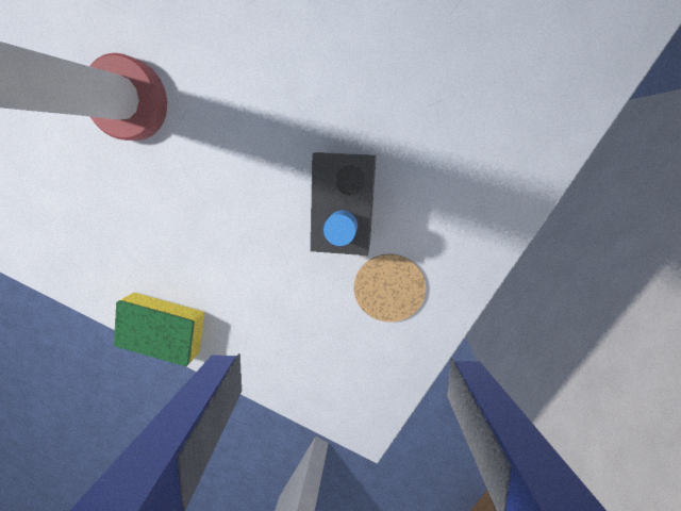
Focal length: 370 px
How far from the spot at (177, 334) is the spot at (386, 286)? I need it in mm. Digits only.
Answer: 268
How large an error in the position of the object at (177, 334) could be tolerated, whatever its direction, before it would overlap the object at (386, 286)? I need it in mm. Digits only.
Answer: 201
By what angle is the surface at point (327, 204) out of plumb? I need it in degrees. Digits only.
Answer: 90
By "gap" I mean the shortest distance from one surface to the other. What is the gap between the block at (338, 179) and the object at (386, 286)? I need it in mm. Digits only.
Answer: 16
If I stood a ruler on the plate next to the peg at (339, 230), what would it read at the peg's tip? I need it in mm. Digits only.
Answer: 26
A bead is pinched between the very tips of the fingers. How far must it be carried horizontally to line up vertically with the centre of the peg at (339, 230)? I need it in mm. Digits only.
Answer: 35
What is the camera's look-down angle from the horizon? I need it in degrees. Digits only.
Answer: 73
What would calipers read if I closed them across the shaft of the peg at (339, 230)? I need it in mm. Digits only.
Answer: 31
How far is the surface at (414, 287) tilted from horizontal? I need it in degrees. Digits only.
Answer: 0
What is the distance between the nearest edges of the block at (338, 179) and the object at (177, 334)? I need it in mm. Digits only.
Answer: 183
